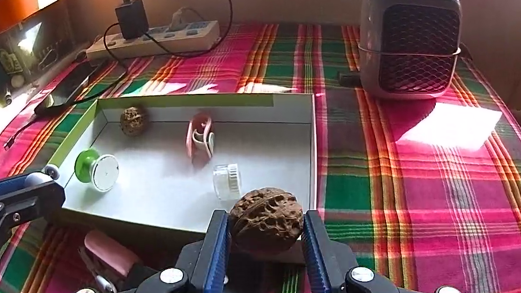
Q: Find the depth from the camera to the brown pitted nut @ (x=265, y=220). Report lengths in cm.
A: 10.7 centimeters.
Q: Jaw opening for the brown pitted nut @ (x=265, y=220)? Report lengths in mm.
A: 28 millimeters.
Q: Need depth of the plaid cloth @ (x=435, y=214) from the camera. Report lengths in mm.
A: 199 millimeters.
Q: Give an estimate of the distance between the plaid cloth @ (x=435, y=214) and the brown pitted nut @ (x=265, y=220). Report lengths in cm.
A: 16.6 centimeters.
